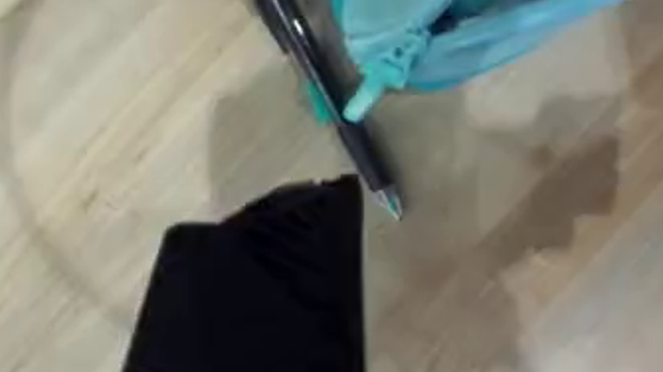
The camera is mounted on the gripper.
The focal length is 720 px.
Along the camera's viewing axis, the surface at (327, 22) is 31.8cm out.
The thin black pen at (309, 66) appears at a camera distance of 31.3cm.
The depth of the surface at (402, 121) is 32.7cm.
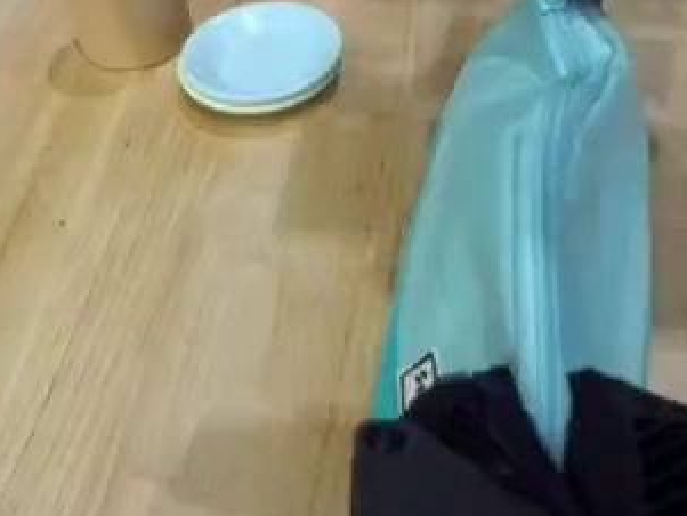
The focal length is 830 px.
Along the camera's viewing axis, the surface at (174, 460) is 27.9cm out.
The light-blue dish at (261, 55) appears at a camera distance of 41.6cm.
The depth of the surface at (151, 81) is 42.5cm.
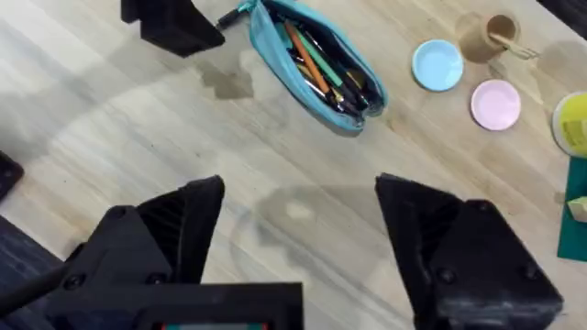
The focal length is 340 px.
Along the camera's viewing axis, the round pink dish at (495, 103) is 52.2cm out.
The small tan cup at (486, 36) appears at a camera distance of 47.4cm.
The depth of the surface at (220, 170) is 50.2cm.
